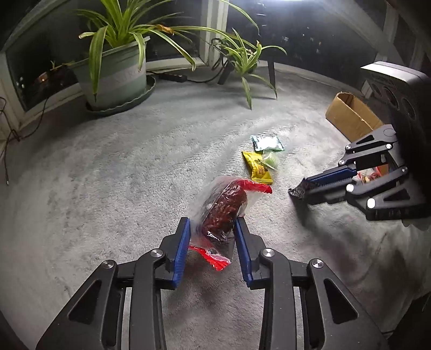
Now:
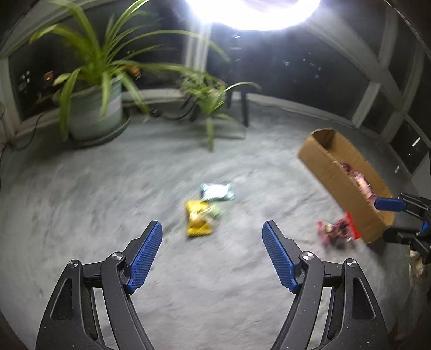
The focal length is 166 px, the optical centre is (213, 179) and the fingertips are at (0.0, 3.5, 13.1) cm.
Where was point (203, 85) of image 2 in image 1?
[236, 46]
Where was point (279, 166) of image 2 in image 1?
[313, 123]
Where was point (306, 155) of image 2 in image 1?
[335, 114]
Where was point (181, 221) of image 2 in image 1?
[242, 171]
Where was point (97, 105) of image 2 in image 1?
[126, 65]
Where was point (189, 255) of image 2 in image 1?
[257, 206]
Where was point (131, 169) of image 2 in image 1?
[170, 127]
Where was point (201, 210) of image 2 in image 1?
[259, 160]
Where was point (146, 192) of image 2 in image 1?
[193, 147]
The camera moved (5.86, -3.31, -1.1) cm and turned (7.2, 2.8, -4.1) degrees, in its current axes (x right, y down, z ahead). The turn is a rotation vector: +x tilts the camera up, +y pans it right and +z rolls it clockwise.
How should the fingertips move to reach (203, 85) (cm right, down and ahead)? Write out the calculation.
Same point in image 1: (236, 46)
Lens distortion: too large to triangulate
Depth by eye: about 24.7 cm
Right of the camera: about -1.6 cm
Down from the camera: about -15.7 cm
From the fingertips = (right, down, depth) - fingertips = (-1.6, -15.7, 24.7) - (0.0, 3.5, 13.1) = (-1.6, -19.2, 11.6) cm
Would closing now pinch that exact spot? no
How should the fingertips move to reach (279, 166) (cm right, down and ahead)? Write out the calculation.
Same point in image 1: (313, 123)
Lens distortion: too large to triangulate
Depth by eye: about 28.3 cm
Right of the camera: about 12.0 cm
Down from the camera: about -2.4 cm
From the fingertips = (right, down, depth) - fingertips = (12.0, -2.4, 28.3) - (0.0, 3.5, 13.1) = (12.0, -5.9, 15.2) cm
Would closing now pinch that exact spot? no
